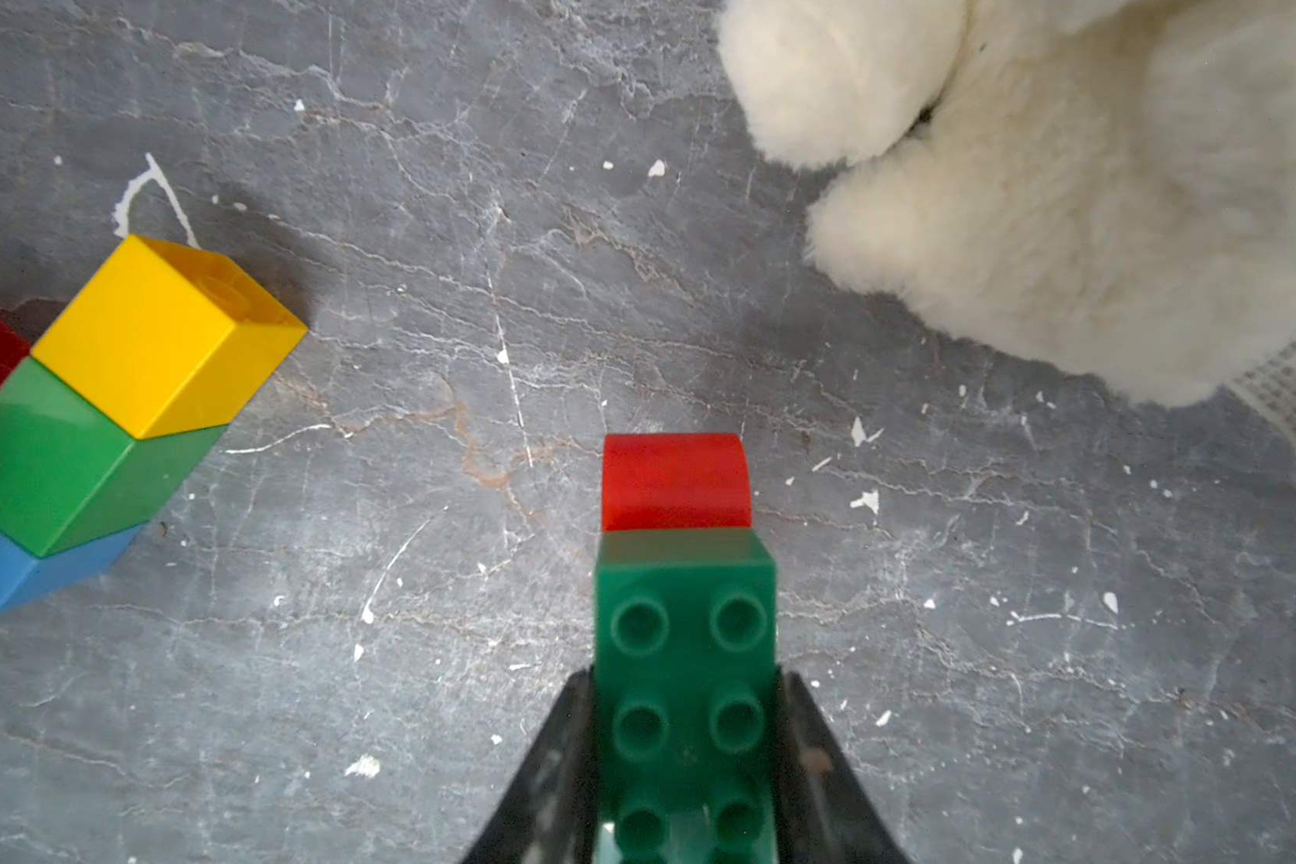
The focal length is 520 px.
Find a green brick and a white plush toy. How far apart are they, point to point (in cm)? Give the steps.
Green brick: pixel (687, 585), depth: about 8.7 cm
White plush toy: pixel (1171, 189), depth: about 9.5 cm
Offset in the image plane: about 11.0 cm
Depth offset = 9.5 - 8.7 = 0.8 cm
Total distance = sqrt(offset in the image plane^2 + depth offset^2) = sqrt(11.0^2 + 0.8^2) = 11.0 cm
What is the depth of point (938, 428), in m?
0.192
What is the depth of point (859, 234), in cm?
15.5
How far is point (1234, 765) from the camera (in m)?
0.222
